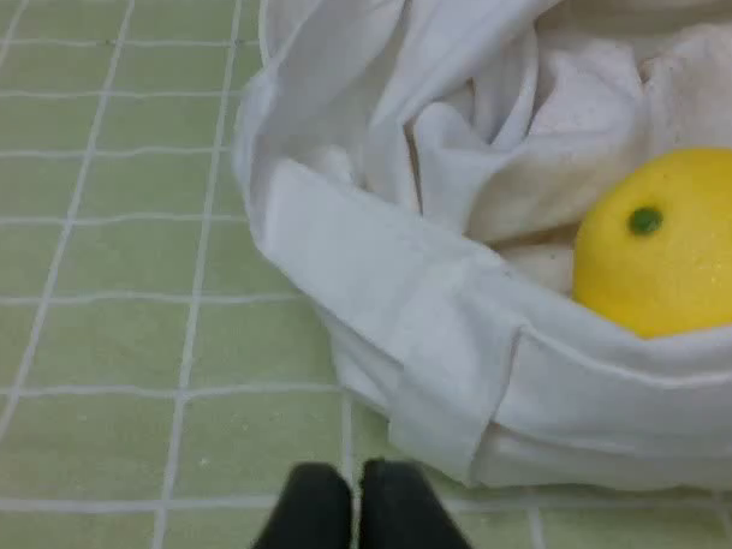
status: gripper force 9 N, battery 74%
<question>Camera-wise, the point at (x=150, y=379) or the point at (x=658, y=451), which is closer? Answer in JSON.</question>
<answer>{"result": "point at (x=658, y=451)"}</answer>
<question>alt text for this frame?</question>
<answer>Yellow fruit in white cloth</answer>
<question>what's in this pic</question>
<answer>A yellow lemon-like fruit sits in a crumpled white cloth bag on a green surface with a white grid, with dark gripper tips at the bottom edge.</answer>
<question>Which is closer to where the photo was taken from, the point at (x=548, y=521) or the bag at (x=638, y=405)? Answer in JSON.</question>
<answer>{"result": "bag at (x=638, y=405)"}</answer>
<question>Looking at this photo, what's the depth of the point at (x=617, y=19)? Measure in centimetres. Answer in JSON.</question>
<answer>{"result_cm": 30.9}</answer>
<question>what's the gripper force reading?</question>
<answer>The gripper force is 9 N.</answer>
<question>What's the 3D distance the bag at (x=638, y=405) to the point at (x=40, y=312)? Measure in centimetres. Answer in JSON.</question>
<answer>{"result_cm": 19.1}</answer>
